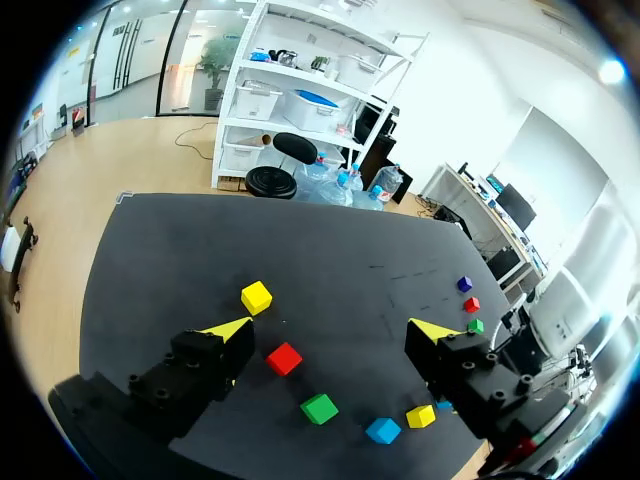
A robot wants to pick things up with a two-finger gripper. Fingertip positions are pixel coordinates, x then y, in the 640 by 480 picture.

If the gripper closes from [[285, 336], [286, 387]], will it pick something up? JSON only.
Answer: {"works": true}

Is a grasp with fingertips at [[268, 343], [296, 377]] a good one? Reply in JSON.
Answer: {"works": true}

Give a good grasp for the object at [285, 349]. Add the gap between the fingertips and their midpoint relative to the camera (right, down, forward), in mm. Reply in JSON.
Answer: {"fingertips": [[268, 345], [295, 375]], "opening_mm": 52, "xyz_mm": [-60, 147, 230]}

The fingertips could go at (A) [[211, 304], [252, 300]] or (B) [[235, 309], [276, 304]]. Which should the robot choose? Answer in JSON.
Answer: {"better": "B", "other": "finger_hits_object"}

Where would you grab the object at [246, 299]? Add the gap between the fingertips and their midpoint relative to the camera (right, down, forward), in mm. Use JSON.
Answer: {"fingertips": [[233, 283], [280, 319]], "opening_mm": 84, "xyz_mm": [-102, 79, 271]}

